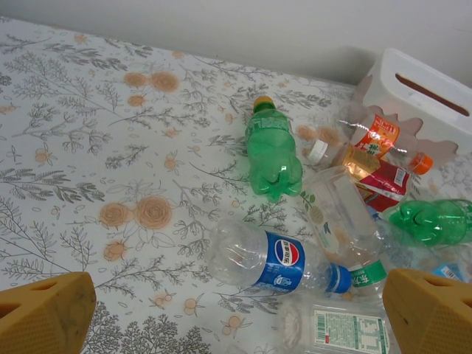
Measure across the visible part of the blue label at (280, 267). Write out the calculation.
Real size ≈ 5.1 cm
Edge pixels: (275, 290), (288, 238)
Size in the image = √((288 − 275)² + (290 − 238)²) = 54 px
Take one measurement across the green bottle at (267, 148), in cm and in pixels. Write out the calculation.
Real size ≈ 5.7 cm
Edge pixels: (248, 151), (295, 146)
Size in the image = √((295 − 248)² + (151 − 146)²) = 47 px
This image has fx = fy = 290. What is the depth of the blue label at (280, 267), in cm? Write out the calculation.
Distance from the camera = focal length × real size ÷ size in the image = 290 × 5.1 ÷ 54 = 27.4 cm
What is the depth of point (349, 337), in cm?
25.4
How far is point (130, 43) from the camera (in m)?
0.44
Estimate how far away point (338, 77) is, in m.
0.58
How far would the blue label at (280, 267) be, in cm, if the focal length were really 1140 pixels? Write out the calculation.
Distance from the camera = focal length × real size ÷ size in the image = 1140 × 5.1 ÷ 54 = 107.7 cm
